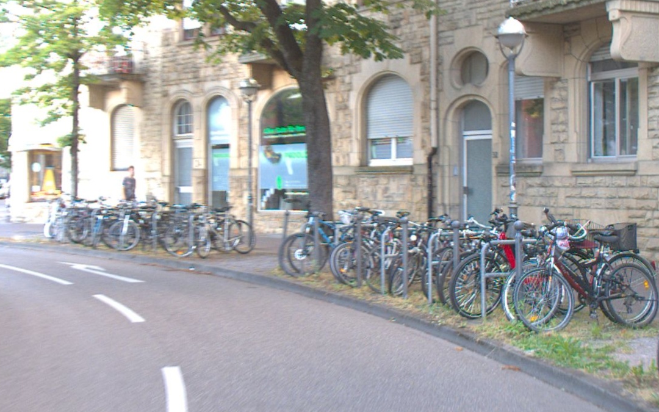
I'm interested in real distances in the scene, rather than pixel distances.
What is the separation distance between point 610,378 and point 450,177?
43.8 feet

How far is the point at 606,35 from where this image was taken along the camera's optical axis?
17073 mm

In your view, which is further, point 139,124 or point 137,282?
point 139,124

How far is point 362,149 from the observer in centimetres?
2354

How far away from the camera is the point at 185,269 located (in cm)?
1912

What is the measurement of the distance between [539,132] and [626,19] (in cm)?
447

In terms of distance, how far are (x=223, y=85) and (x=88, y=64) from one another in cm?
533

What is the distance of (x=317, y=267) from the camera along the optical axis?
1575 cm

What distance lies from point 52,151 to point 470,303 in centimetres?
2355

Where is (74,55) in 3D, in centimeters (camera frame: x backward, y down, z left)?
(-2715, -400, 711)

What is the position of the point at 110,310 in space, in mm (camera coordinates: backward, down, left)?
(-12260, 1247, 2740)

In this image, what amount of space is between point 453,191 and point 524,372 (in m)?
12.4

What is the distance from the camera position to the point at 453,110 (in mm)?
20789

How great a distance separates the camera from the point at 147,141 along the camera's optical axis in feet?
98.2

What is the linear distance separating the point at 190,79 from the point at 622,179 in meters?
15.2

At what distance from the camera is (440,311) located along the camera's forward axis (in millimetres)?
11627

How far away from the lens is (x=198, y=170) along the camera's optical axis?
28441 millimetres

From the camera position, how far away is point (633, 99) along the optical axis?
17612 millimetres

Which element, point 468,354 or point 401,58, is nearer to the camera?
point 468,354

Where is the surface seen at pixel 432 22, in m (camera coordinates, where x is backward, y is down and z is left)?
(-21.01, -3.73, -2.20)

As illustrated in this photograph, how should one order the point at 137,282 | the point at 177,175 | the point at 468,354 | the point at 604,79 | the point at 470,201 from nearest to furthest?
the point at 468,354 → the point at 137,282 → the point at 604,79 → the point at 470,201 → the point at 177,175

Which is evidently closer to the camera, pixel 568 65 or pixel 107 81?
pixel 568 65

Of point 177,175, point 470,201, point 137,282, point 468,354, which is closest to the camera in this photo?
point 468,354
